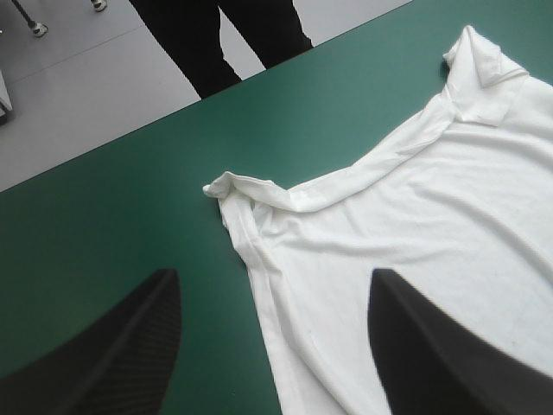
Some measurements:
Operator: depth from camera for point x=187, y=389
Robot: ~448mm
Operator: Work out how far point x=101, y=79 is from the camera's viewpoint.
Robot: ~2137mm
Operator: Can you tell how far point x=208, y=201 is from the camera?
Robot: ~579mm
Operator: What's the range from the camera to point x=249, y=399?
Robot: ~432mm
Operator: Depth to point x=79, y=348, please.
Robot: ~77mm
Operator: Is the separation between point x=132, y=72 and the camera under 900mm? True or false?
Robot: False
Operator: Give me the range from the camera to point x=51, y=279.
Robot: ~553mm
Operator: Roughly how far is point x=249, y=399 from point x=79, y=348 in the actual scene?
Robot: ~400mm
